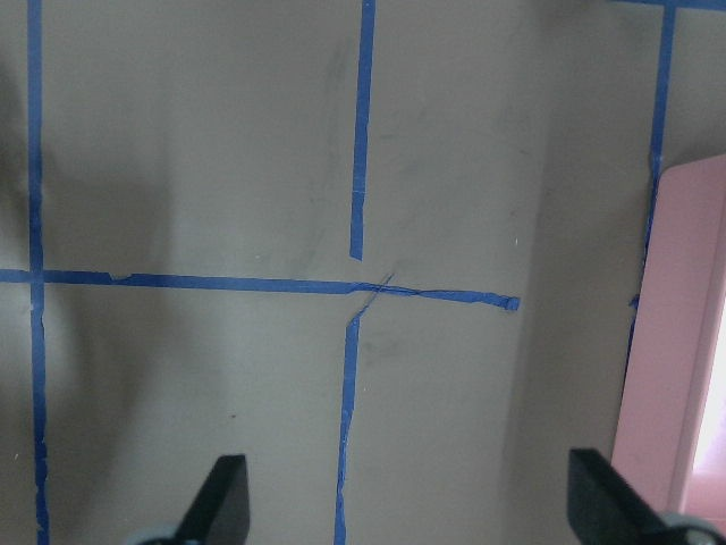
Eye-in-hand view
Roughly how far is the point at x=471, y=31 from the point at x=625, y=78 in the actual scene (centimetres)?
12.8 cm
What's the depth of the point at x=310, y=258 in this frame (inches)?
16.3 in
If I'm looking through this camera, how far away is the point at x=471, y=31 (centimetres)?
40.0 cm
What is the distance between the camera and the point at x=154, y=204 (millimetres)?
401 mm
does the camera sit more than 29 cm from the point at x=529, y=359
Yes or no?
yes
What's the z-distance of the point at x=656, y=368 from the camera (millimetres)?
399 mm
